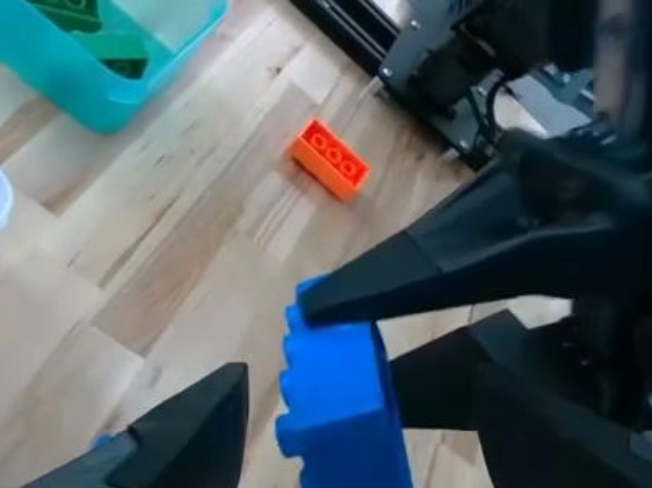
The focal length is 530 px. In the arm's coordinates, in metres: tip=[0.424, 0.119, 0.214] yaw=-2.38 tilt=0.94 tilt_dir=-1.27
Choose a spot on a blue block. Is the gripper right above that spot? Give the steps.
Blue block: at (339, 430)
Going straight down, the gripper lands at: (342, 402)
Error right in the picture ≈ 0.001 m
Error up in the picture ≈ -0.005 m
Picture right, in the arm's axes = (cos(yaw), sin(yaw)) = (cos(-2.38), sin(-2.38)) = (-0.724, -0.690)
Picture up, in the arm's axes = (-sin(yaw), cos(yaw)) = (0.690, -0.724)
Move = error right × picture right + error up × picture up = 0.001 × (-0.724, -0.690) + (-0.005) × (0.690, -0.724) = (-0.004, 0.003) m
New position = tip + move = (0.424, 0.119) + (-0.004, 0.003) = (0.420, 0.122) m
Length of the move = √((-0.004)² + 0.003²) = 0.005 m
Lined up (within 0.02 m)? 0.005 < 0.02, so yes
